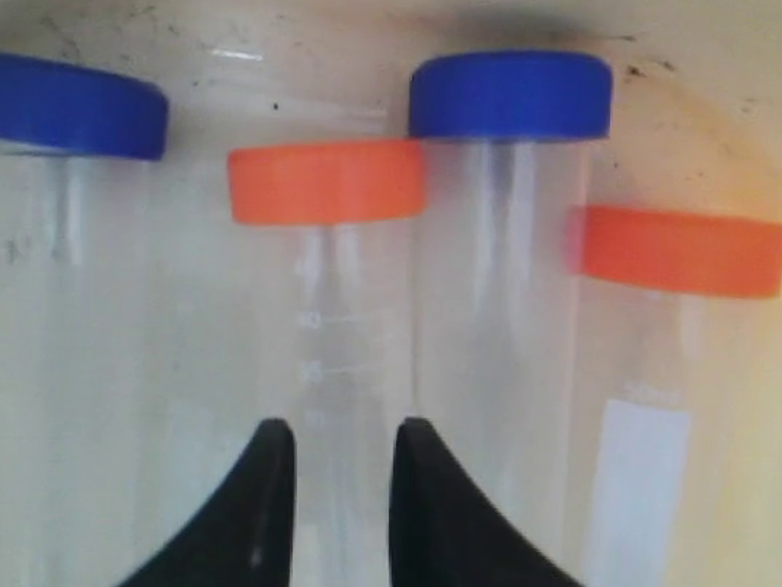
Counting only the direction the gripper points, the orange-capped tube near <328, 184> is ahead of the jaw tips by 1.3 cm.
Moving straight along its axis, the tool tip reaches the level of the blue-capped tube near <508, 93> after 1.2 cm.
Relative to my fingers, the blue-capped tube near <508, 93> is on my right.
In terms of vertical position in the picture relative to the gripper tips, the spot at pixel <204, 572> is further down.
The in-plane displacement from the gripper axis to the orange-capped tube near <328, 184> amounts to 0.2 cm left and 4.6 cm up.
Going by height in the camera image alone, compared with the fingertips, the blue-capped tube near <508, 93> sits higher.
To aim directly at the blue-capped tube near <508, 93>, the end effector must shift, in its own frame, up.
